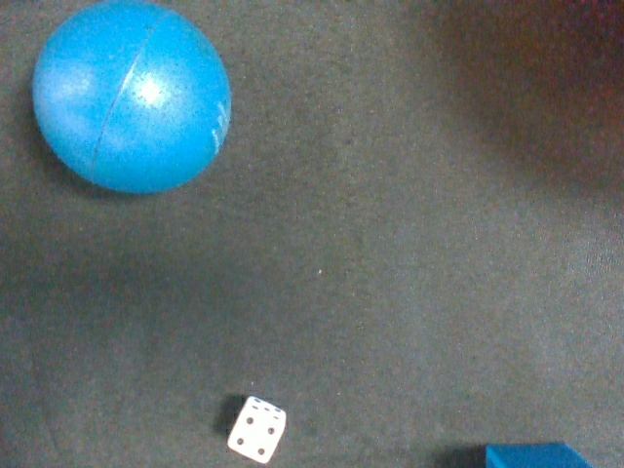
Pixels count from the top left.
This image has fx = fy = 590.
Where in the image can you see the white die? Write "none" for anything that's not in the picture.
259,428
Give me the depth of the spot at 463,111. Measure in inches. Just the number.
9.1
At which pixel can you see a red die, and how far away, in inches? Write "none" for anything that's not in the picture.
none
